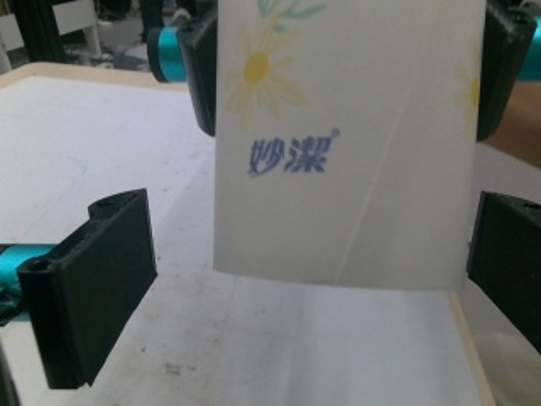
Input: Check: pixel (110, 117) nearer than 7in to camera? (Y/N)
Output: N
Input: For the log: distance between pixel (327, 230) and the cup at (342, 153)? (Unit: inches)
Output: 0.7in
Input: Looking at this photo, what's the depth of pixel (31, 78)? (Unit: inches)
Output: 20.0in
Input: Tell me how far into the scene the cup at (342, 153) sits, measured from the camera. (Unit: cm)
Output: 7.8cm
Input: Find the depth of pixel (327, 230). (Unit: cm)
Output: 8.1cm
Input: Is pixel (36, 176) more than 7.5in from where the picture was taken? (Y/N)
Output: Y
